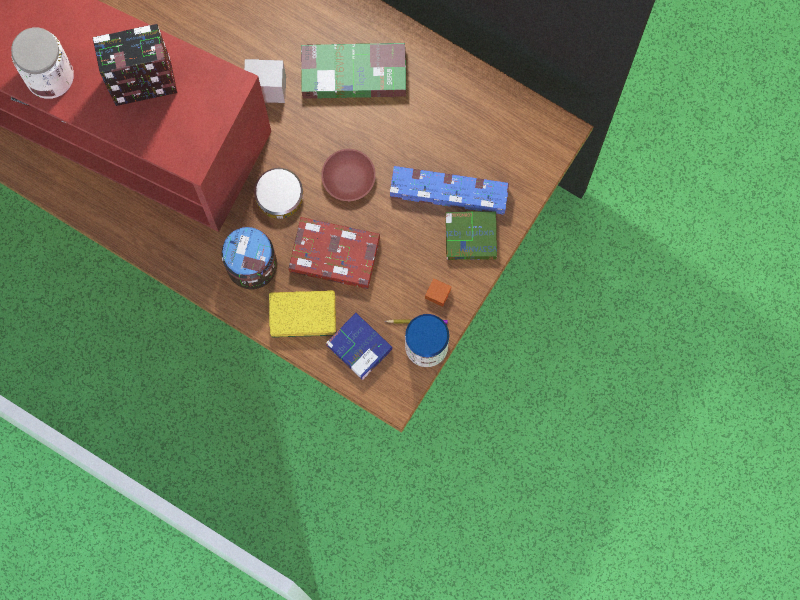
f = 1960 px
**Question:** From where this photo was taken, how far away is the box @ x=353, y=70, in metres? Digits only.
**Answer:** 3.44

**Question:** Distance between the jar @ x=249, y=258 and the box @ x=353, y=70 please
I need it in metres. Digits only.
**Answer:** 0.40

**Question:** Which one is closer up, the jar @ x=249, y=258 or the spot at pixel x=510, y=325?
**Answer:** jar @ x=249, y=258

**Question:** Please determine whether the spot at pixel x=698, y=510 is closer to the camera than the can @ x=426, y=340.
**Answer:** no

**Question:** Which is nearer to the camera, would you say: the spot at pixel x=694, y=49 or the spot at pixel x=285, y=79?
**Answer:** spot at pixel x=285, y=79

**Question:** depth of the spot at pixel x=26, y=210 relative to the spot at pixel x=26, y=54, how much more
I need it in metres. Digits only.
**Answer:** 1.15

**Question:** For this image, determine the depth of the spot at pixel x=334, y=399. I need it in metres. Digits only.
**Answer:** 4.08

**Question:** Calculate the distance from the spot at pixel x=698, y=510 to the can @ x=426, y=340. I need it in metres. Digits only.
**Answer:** 1.02

